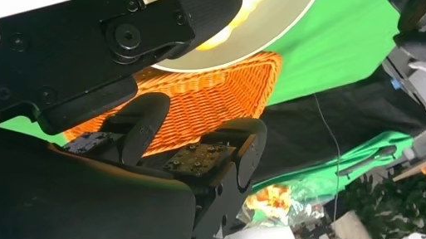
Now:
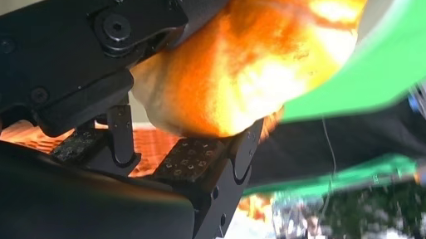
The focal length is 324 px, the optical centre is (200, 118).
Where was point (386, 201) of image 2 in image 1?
[401, 202]
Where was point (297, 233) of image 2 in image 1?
[316, 216]
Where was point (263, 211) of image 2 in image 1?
[282, 198]
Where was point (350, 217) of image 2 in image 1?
[369, 223]
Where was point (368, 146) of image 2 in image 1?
[364, 127]
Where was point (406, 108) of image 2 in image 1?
[391, 90]
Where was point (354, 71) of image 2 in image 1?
[332, 43]
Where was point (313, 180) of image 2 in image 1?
[322, 165]
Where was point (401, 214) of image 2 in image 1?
[420, 215]
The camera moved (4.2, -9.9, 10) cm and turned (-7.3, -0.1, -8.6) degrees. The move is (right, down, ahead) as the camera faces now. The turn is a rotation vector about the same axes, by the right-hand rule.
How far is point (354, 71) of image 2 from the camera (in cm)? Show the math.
Same point in image 1: (332, 43)
Lens distortion: small
With the camera's turn undone = (332, 43) rotated by (7.3, 0.1, 8.6) degrees = (350, 20)
Parallax in y = 20 − 71 = -51 px
Pixels from centre = 20 − 118 = -98 px
Depth = (focal length × move down − pixels from centre × move ahead) ÷ parallax = (324 × (-9.9) − (-98) × 10) ÷ (-51) = (-3207.6 − (-980)) ÷ (-51) = -2227.6 ÷ (-51) = 43.7 cm
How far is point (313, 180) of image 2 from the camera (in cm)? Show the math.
Same point in image 1: (322, 165)
Lens distortion: small
With the camera's turn undone = (322, 165) rotated by (7.3, 0.1, 8.6) degrees = (316, 141)
Parallax in y = 141 − 180 = -39 px
Pixels from centre = 141 − 118 = 23 px
Depth = (focal length × move down − pixels from centre × move ahead) ÷ parallax = (324 × (-9.9) − 23 × 10) ÷ (-39) = (-3207.6 − 230) ÷ (-39) = -3437.6 ÷ (-39) = 88.1 cm
